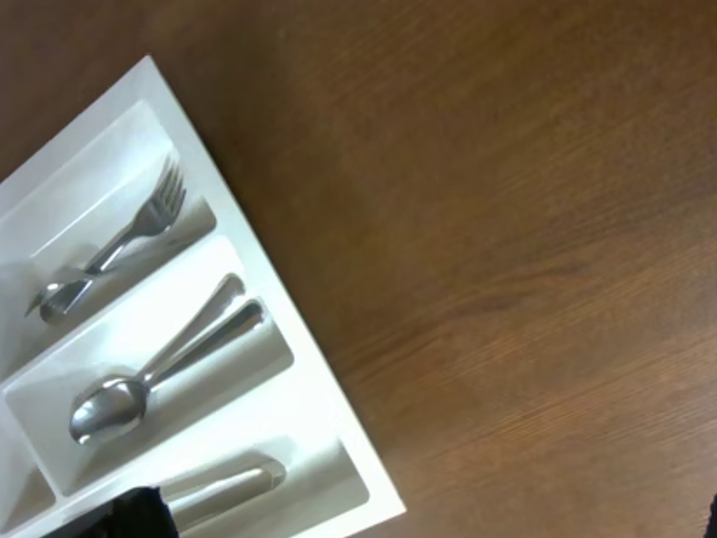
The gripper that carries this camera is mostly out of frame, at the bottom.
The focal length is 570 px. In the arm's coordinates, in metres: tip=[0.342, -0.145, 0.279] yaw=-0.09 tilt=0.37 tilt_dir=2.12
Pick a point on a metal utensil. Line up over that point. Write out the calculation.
Metal utensil: at (108, 411)
Spot straight below the gripper: (535, 308)
Error right in the image ≈ -0.326 m
Error up in the image ≈ -0.090 m
Image right, in the arm's axes = (cos(yaw), sin(yaw)) = (cos(-0.09), sin(-0.09)) = (0.996, -0.090)
Image up, in the arm's axes = (-sin(yaw), cos(yaw)) = (0.090, 0.996)
Move = error right × image right + error up × image up = -0.326 × (0.996, -0.090) + (-0.090) × (0.090, 0.996) = (-0.333, -0.060) m
New position = tip + move = (0.342, -0.145) + (-0.333, -0.060) = (0.009, -0.205) m
Length of the move = √((-0.333)² + (-0.060)²) = 0.338 m
Lined up before moving (within 0.02 m)? 0.338 ≥ 0.02, so no
